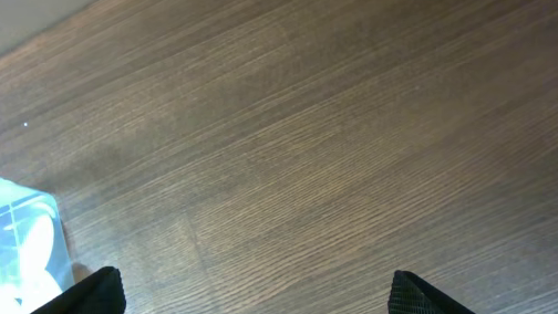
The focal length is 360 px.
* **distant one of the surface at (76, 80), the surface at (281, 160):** The surface at (76, 80).
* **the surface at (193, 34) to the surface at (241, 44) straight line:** 2.2 inches.
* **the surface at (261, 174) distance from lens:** 13.1 inches.
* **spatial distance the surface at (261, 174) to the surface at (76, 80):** 9.4 inches.
